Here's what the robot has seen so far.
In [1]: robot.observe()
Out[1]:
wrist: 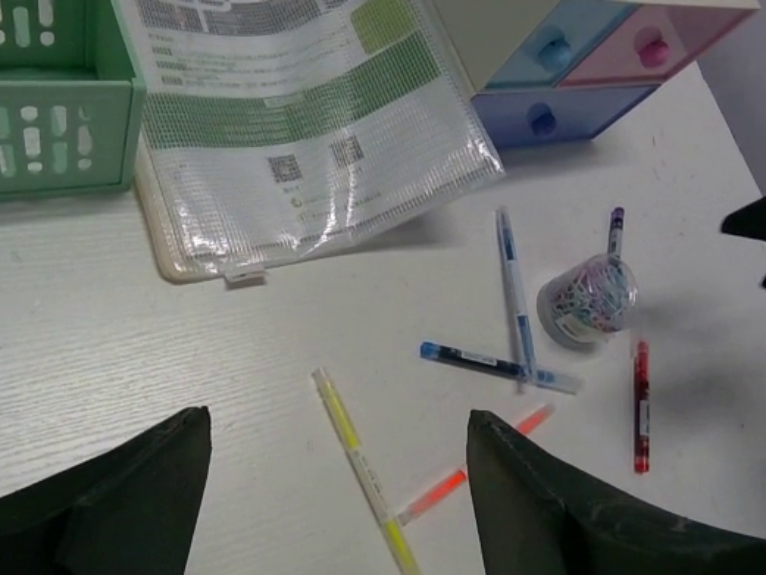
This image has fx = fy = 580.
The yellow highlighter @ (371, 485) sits 0.208 m from the gripper's fingertips.
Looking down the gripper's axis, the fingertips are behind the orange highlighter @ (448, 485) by 0.093 m.
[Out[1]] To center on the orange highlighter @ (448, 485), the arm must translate right.
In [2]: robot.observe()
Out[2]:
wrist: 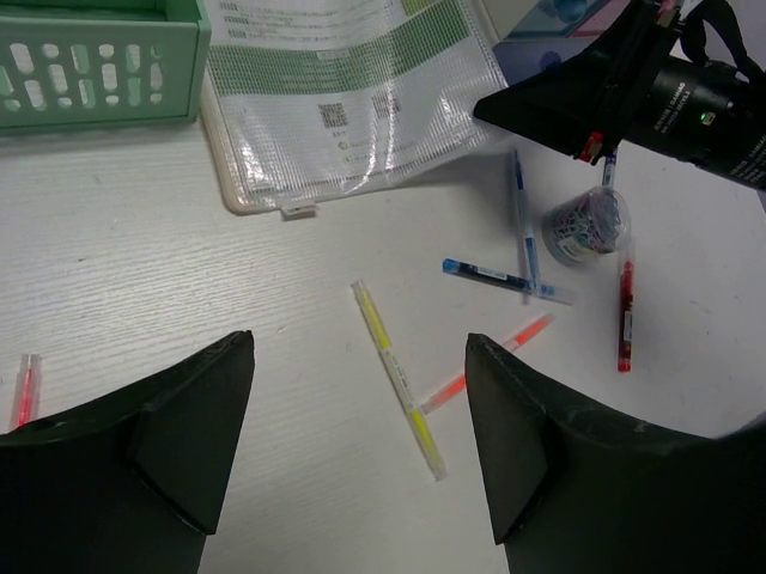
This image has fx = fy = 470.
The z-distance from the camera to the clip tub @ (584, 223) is 0.404 m.
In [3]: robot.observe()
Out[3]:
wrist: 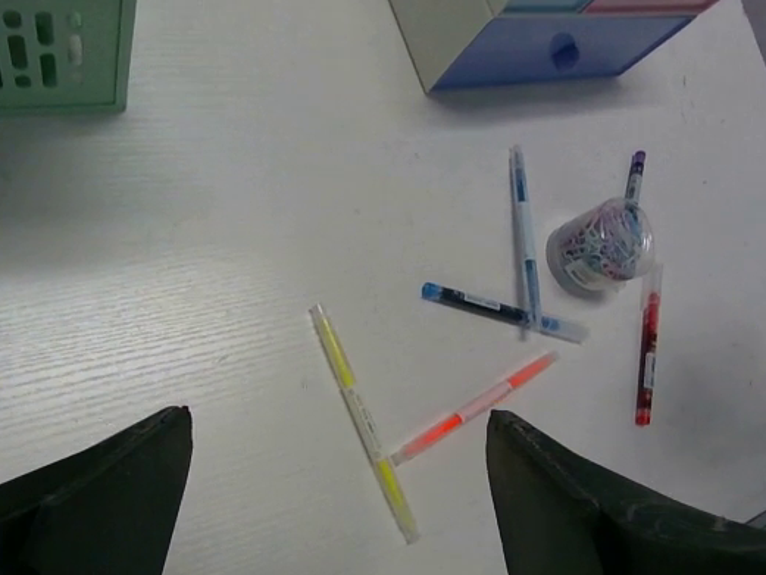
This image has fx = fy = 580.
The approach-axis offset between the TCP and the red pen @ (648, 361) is 0.209 m.
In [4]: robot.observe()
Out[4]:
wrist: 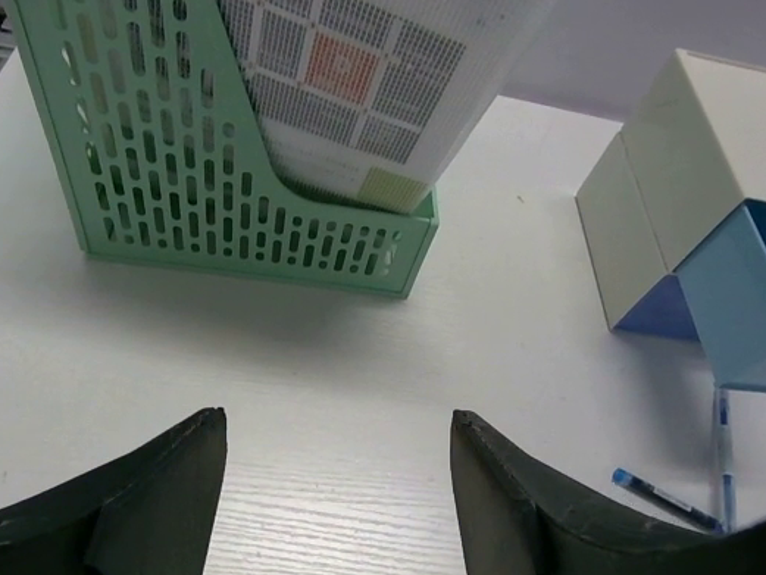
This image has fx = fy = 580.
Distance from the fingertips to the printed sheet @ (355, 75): 0.224 m.
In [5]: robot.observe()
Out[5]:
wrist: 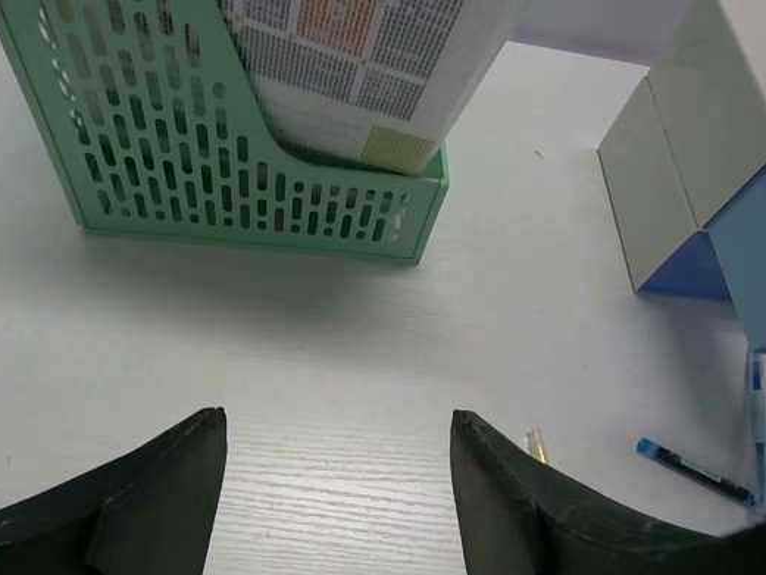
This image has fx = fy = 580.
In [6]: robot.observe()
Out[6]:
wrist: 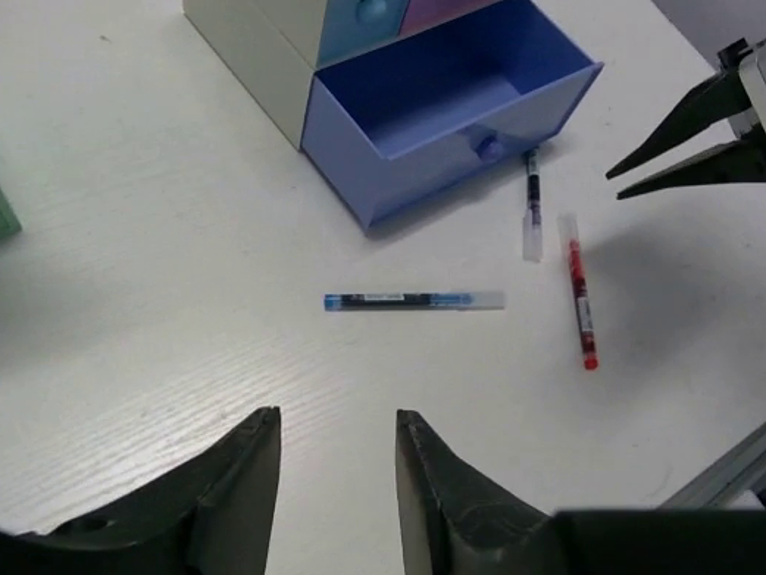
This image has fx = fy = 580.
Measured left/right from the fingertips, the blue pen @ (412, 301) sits 0.045 m right.
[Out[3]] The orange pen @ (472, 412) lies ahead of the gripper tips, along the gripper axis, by 0.133 m.
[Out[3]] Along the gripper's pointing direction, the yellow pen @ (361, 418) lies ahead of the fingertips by 0.110 m.
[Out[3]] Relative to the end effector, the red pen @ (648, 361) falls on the right.
